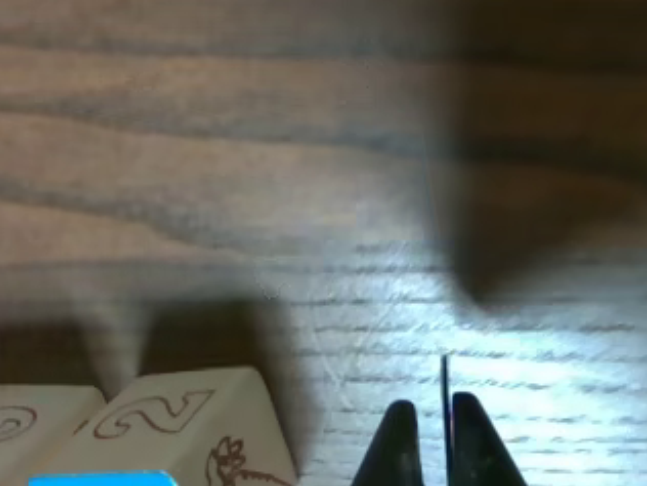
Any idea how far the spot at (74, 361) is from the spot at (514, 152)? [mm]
101 mm.

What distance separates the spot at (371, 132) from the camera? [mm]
105 mm.

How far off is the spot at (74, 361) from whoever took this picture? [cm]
14.7 cm.

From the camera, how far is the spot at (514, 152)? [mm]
98 mm.

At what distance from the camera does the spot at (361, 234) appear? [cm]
11.3 cm.

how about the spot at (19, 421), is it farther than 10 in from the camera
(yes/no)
No.

